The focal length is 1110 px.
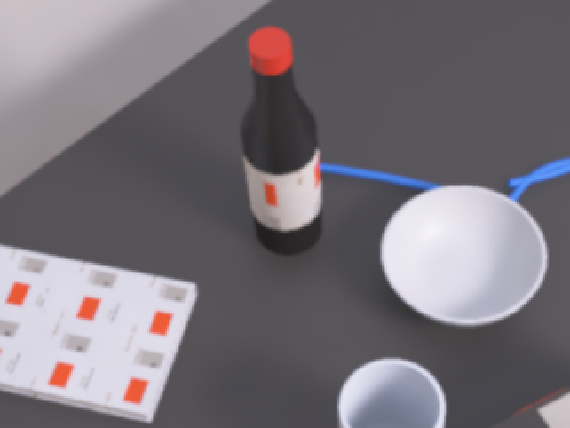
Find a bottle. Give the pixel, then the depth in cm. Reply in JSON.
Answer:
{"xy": [281, 151], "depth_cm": 85.3}

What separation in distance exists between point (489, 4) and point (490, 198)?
0.272m

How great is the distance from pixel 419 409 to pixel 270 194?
211mm

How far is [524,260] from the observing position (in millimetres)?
929

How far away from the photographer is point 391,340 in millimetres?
913

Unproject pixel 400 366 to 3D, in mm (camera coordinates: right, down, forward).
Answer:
(83, 110, 788)

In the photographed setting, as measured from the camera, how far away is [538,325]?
91.2cm

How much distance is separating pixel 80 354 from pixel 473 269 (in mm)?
338

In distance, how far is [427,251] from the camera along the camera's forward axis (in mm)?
956

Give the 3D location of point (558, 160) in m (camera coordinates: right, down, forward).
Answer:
(0.249, -0.048, 1.003)

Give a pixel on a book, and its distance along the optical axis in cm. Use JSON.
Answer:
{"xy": [70, 332], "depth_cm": 92.1}

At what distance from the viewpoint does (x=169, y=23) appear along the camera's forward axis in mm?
1401

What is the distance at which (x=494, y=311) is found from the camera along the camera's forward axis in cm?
90.7

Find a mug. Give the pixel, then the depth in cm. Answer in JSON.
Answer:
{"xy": [389, 421], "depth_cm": 86.6}

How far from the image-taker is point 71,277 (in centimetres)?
95.2

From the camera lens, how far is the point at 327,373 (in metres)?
0.899
